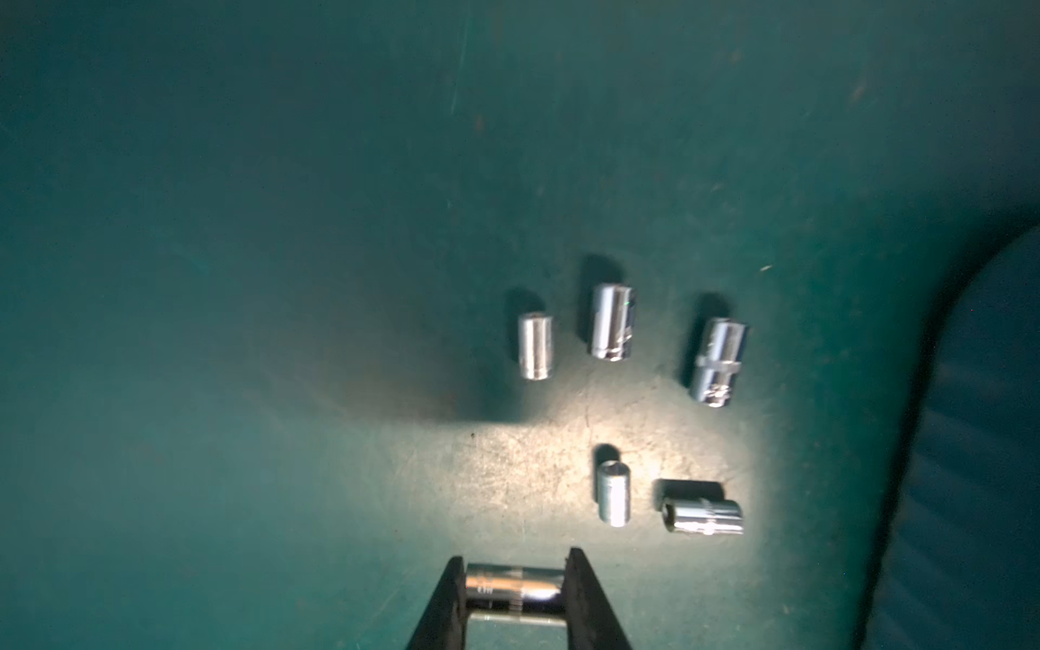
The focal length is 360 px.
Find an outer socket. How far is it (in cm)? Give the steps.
Position in the image: (612, 296)
Opposite edges: (609, 360), (614, 284)
Span in pixels = √((614 - 609)² + (360 - 284)²) = 76 px
Actual span ≈ 2.2 cm
Distance = focal length × actual span / span in pixels = 360 × 2.2 / 76 = 10.4 cm
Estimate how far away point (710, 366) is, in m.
0.114
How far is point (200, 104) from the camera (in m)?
0.102
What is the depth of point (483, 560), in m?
0.142
